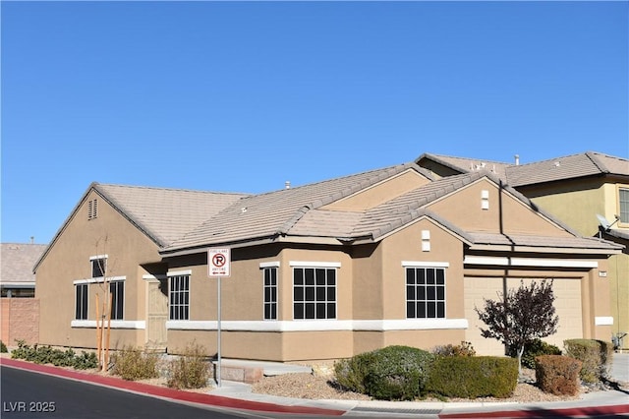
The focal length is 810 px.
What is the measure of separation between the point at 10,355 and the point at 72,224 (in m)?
5.78

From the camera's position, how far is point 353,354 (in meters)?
22.7

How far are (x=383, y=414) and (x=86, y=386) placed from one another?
8.79 metres

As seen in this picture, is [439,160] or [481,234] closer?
[481,234]

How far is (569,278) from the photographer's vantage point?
2638 centimetres

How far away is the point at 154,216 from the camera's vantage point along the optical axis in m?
30.0

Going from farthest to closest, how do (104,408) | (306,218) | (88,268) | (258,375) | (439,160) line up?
1. (439,160)
2. (88,268)
3. (306,218)
4. (258,375)
5. (104,408)

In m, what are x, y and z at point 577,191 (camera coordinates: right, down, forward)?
(10.53, -0.73, 32.56)

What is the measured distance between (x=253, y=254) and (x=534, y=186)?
617 inches

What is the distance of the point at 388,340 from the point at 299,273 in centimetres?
306

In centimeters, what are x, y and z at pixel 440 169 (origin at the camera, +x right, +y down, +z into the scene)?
(587, -185, 3778)

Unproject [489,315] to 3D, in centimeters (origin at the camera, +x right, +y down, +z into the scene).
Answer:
(415, 250, 1923)

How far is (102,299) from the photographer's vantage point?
99.3ft

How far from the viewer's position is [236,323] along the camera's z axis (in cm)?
2391

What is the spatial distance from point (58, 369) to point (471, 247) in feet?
44.3

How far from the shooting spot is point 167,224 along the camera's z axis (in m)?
29.4

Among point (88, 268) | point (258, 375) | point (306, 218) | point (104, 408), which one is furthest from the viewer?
point (88, 268)

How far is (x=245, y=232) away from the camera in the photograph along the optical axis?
80.8ft

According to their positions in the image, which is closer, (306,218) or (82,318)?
(306,218)

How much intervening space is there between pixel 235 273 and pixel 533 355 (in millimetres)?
8896

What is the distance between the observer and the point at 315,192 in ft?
88.1

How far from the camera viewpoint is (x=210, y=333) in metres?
25.1

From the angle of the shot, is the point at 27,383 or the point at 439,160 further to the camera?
the point at 439,160
